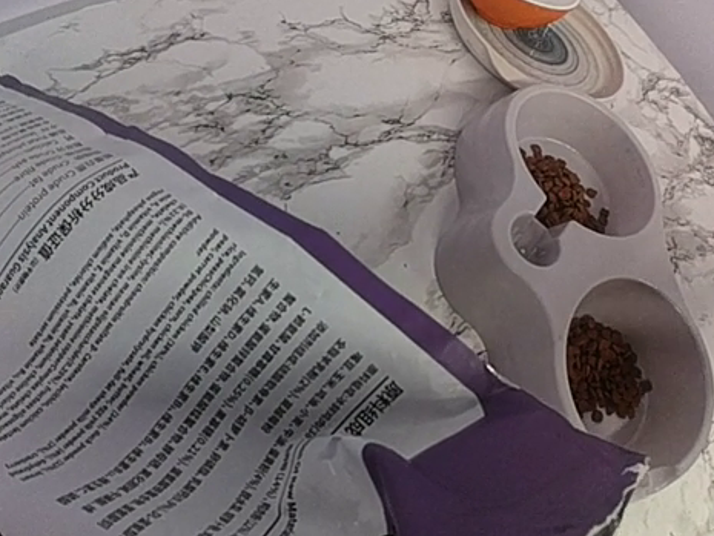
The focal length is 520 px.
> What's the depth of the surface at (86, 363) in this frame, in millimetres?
about 124 mm
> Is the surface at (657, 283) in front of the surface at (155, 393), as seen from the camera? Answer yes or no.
no
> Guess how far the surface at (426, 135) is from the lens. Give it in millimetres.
about 363 mm
